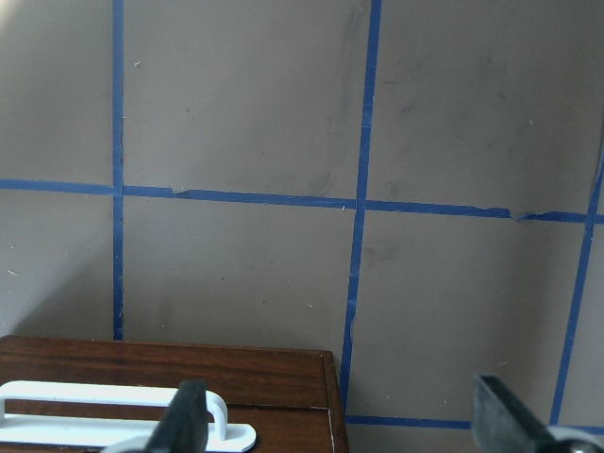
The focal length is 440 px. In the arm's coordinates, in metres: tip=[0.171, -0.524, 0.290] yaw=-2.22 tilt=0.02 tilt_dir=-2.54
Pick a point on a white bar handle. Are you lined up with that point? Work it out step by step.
White bar handle: at (32, 391)
Going straight down, the gripper lands at: (313, 254)
Offset right in the image: about -0.199 m
Offset up in the image: about -0.064 m
Image right, in the arm's axes = (cos(yaw), sin(yaw)) = (cos(-2.22), sin(-2.22)) = (-0.605, -0.797)
Image up, in the arm's axes = (-sin(yaw), cos(yaw)) = (0.797, -0.605)
Move = offset right * image right + offset up * image up = -0.199 * (-0.605, -0.797) + (-0.064) * (0.797, -0.605) = (0.069, 0.197) m
Goal = tip + move = (0.171, -0.524) + (0.069, 0.197) = (0.240, -0.327) m
Length of the move = sqrt(0.069^2 + 0.197^2) = 0.209 m
Lined up (within 0.02 m)? 0.209 >= 0.02, so no
